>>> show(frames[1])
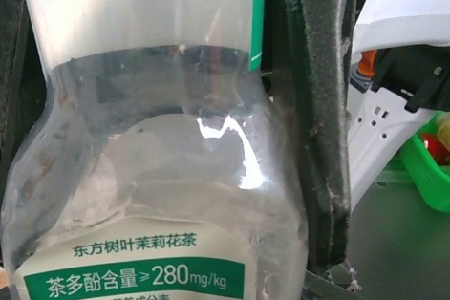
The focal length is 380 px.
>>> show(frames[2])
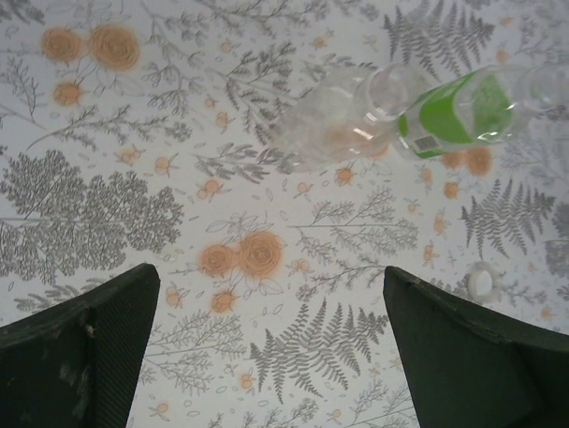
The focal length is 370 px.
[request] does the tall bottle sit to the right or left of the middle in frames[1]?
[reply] Left
